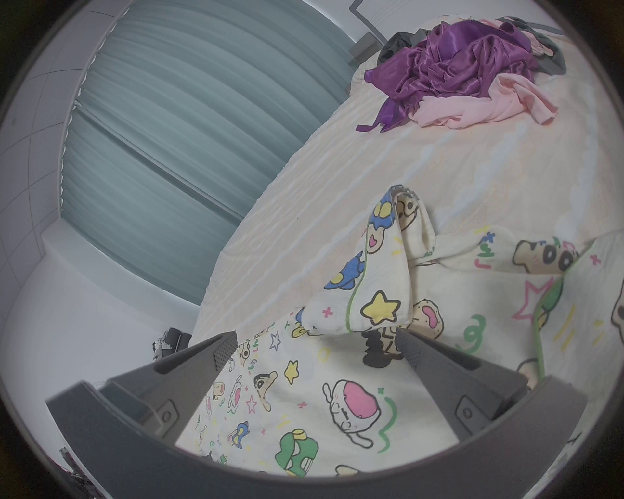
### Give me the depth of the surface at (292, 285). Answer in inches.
8.9 inches.

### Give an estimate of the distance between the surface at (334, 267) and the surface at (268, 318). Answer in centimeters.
12.8 centimeters.

